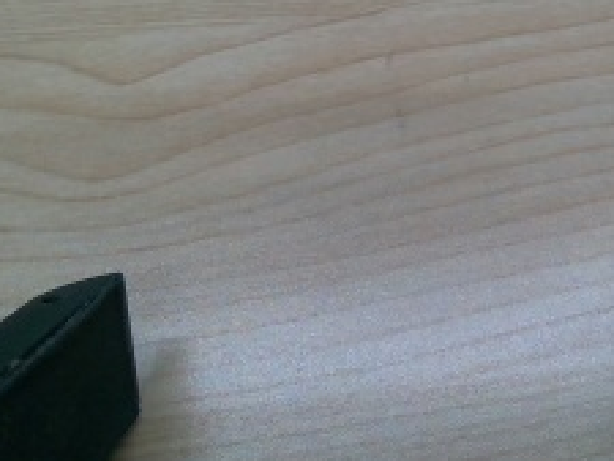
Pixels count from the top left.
The distance from the camera to the spot at 304,156 is 0.125 m.
The range from the camera to the spot at 287,246 is 0.116 m.
The spot at 271,211 is at a depth of 0.120 m.
The estimated depth of the spot at 465,380 from the camera is 0.100 m.
In camera coordinates, the spot at 165,347 has a depth of 0.108 m.
The depth of the spot at 77,358 is 0.075 m.
